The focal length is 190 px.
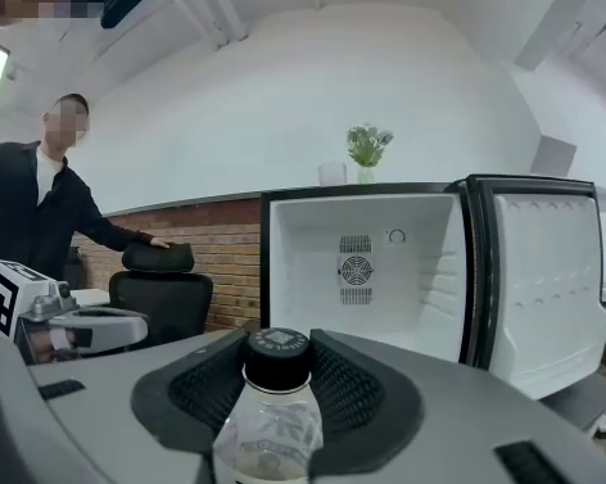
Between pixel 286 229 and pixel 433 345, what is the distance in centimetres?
46.3

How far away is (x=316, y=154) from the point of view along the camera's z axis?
2.966 feet

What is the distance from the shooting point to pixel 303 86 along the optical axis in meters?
0.942

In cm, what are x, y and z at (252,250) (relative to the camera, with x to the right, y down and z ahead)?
(-28.4, 5.2, 106.1)

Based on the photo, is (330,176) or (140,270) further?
(140,270)

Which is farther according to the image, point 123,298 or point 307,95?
point 307,95

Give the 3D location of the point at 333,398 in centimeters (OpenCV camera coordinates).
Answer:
(1.6, 7.4, 7.9)

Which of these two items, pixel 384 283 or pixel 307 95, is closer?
pixel 384 283

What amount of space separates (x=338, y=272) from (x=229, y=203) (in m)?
0.831

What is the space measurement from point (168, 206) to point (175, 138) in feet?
1.616

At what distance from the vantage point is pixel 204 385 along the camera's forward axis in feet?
0.210

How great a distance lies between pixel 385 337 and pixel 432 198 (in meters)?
0.402

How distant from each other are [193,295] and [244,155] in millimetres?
773

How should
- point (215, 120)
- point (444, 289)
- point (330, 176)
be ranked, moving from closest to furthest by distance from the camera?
point (444, 289)
point (330, 176)
point (215, 120)

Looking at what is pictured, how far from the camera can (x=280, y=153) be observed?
93.2 cm

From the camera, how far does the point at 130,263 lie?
729 mm

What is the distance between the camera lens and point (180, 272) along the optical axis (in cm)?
84.8

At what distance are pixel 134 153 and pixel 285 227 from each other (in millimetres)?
1605

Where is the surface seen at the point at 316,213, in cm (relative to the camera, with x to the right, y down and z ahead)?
(3.1, -6.5, 44.2)

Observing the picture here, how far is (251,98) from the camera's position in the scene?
98.6 centimetres

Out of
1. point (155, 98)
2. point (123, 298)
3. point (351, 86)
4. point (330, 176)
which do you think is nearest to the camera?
point (330, 176)

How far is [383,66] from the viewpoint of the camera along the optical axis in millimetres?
882

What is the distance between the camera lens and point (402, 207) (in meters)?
0.390
